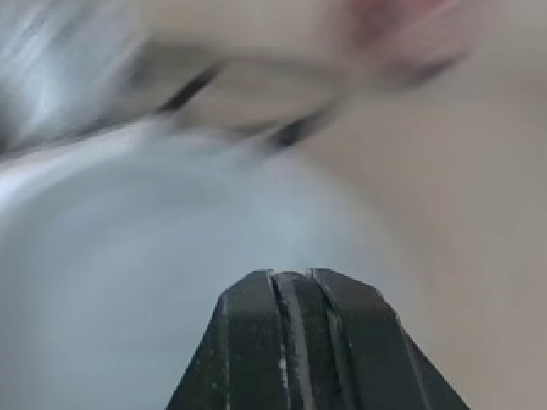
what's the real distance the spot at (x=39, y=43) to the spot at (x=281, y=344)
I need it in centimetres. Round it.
Somewhere around 22 cm.

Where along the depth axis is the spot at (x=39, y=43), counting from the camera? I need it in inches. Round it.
I'd estimate 10 in.

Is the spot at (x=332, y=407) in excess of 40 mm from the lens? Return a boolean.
True

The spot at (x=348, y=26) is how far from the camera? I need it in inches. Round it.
Approximately 12 in.

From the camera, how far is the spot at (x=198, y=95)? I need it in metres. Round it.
0.30 m or so.

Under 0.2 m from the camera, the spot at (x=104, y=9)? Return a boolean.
False

